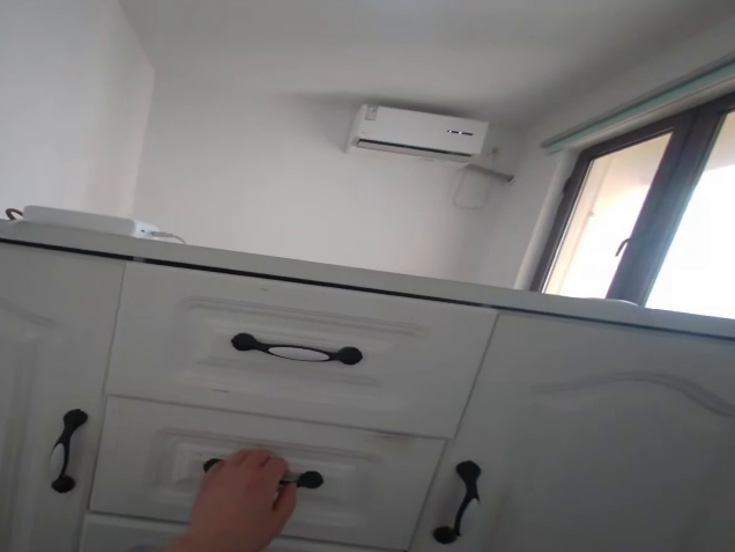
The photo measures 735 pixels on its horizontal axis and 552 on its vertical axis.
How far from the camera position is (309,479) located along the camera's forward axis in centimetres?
38.4

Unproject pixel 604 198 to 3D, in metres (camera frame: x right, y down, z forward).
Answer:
(1.333, -0.580, 2.791)

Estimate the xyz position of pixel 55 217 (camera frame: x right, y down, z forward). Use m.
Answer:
(-0.358, -0.096, 0.346)

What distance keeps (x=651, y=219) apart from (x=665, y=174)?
26.8 cm

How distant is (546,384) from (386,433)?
0.19 m

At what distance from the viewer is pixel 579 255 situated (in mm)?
2843

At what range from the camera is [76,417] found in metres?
0.31

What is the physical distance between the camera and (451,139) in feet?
9.00

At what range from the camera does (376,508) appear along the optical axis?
41.1cm

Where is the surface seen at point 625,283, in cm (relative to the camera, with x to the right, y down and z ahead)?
(120.1, 8.0, 224.5)

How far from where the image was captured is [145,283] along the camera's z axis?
335 millimetres

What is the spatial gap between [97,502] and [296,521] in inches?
9.72

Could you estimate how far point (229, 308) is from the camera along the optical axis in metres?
0.35

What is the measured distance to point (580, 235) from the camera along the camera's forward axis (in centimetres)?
291.9

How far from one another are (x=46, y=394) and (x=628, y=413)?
0.67 metres

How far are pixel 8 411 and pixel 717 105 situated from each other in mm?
2703

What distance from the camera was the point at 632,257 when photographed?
2.27 metres

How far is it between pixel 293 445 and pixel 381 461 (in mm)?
107
